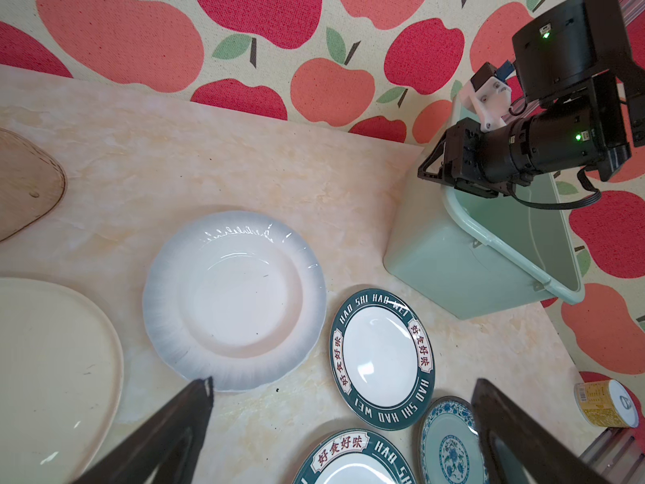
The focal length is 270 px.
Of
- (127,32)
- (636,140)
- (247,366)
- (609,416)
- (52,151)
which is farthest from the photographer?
(609,416)

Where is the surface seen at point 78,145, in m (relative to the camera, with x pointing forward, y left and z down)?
(0.382, 0.323, -0.121)

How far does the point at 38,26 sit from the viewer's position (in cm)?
37.9

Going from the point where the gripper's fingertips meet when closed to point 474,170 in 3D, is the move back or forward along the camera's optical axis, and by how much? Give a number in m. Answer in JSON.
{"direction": "forward", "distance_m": 0.160}

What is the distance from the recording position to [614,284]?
560 mm

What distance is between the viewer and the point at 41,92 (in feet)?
1.304

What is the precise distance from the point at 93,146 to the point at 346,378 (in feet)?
1.482

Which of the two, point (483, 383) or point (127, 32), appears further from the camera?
point (127, 32)

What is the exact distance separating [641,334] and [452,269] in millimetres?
518

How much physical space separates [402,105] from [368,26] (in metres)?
0.202

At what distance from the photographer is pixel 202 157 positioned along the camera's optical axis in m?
0.449

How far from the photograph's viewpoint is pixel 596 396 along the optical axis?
49.6cm

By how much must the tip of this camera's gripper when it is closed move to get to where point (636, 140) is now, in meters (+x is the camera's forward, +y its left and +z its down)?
(0.063, -0.196, -0.110)

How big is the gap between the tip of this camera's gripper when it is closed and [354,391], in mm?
304

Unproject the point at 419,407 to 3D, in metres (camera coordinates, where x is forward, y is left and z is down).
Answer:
(0.379, -0.140, 0.220)

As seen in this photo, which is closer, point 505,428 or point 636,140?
point 505,428

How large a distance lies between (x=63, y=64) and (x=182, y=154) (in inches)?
7.80

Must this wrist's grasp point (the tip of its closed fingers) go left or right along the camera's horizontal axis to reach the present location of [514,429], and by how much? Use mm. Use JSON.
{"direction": "right", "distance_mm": 45}

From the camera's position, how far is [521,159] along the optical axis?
0.217m

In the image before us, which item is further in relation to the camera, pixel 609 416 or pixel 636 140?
pixel 609 416

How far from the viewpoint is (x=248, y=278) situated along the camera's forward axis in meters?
0.384

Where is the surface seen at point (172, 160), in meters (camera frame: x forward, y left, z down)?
(0.426, 0.225, -0.116)

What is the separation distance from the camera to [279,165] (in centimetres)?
50.6

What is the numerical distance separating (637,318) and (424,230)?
57.4 centimetres

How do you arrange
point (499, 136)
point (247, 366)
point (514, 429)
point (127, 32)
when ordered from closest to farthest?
1. point (514, 429)
2. point (499, 136)
3. point (247, 366)
4. point (127, 32)

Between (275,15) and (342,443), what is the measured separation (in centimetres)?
57.3

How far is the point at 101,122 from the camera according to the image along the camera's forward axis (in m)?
0.410
